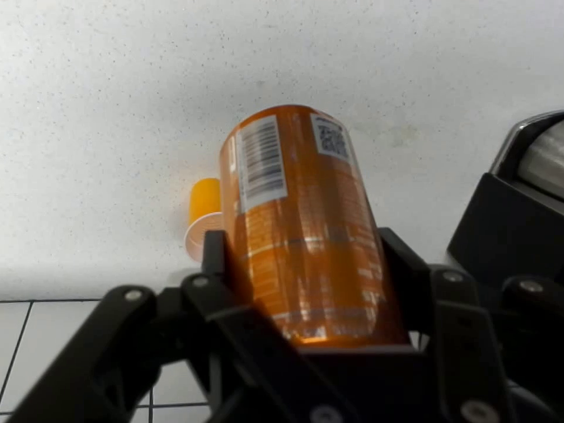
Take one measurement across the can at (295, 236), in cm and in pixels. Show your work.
Actual size: about 5.0 cm
Opposite edges: (229, 255), (372, 215)
Size in the image = sqrt((372 - 229)^2 + (255 - 215)^2) = 148 px
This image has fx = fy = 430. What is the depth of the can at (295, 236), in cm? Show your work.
Depth = focal length * actual size / size in the image = 430 * 5.0 / 148 = 14.5 cm
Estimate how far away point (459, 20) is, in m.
0.557
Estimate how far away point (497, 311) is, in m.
0.112
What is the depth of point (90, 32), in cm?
51.3
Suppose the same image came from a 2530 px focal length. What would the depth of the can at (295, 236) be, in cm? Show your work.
Depth = focal length * actual size / size in the image = 2530 * 5.0 / 148 = 85.5 cm
